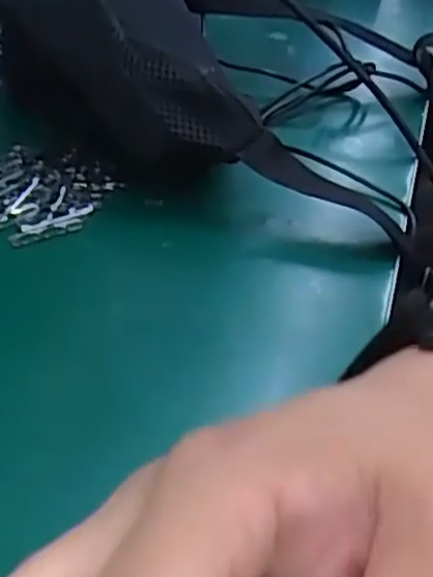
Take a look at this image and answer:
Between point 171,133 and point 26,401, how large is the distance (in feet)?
0.56

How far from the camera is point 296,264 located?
40.6 cm

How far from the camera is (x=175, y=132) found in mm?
395

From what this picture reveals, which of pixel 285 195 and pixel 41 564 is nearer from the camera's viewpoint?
pixel 41 564

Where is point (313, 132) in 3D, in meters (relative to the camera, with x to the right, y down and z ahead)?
(0.068, -0.109, 0.505)

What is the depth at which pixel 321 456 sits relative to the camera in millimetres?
129

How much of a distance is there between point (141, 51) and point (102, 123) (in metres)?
0.05

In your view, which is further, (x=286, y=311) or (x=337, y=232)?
(x=337, y=232)

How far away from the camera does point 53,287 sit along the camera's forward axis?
0.37 metres

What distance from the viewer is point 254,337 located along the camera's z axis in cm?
35.6

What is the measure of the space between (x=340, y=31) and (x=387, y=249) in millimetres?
199

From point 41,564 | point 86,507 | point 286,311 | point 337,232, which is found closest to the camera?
point 41,564

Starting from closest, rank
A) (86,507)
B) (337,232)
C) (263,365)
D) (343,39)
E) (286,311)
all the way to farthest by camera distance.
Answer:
(86,507), (263,365), (286,311), (337,232), (343,39)

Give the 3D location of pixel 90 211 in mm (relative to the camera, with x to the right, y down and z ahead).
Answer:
(-73, -45, 415)

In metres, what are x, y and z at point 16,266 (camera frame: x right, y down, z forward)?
(-0.108, -0.012, 0.382)

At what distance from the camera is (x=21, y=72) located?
1.529 feet

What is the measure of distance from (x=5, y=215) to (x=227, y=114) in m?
0.14

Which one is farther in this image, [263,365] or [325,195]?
[325,195]

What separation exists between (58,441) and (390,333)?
0.16m

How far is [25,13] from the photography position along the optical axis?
437 mm

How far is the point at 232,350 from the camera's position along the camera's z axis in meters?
0.35

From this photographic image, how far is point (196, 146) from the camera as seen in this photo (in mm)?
397

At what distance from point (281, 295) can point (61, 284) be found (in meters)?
0.12
